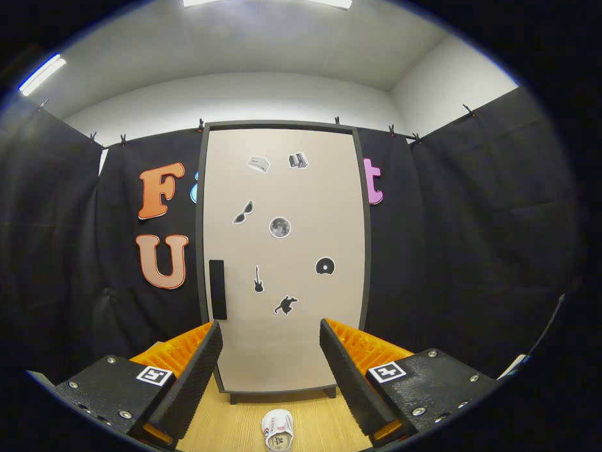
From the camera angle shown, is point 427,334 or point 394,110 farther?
point 394,110

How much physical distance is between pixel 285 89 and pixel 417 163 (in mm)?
1013

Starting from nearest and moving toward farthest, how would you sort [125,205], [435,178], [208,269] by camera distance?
[208,269]
[125,205]
[435,178]

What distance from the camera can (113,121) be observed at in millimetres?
867

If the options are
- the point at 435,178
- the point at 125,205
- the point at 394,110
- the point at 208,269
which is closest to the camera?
the point at 208,269

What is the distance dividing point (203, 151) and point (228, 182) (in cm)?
10.7

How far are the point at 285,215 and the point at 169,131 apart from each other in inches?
43.12

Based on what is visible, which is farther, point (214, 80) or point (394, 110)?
point (394, 110)

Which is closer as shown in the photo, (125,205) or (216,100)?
(125,205)

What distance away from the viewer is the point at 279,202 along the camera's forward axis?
0.425 metres

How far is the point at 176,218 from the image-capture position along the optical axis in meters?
0.861

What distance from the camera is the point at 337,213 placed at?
0.446m

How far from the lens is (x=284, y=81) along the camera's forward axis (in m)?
1.171

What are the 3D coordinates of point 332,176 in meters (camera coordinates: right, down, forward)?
(0.071, -0.125, 0.452)

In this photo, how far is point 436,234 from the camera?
982 millimetres

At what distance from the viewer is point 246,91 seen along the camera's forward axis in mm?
1101

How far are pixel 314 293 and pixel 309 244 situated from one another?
0.386 ft

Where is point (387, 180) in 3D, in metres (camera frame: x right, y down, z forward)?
(0.510, -0.303, 1.147)

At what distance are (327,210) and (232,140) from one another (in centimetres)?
27.4

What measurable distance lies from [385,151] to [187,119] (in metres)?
1.230

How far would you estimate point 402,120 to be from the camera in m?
1.269

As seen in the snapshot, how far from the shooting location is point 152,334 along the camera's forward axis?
76.2 cm

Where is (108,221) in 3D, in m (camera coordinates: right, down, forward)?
(-1.001, -0.044, 0.775)
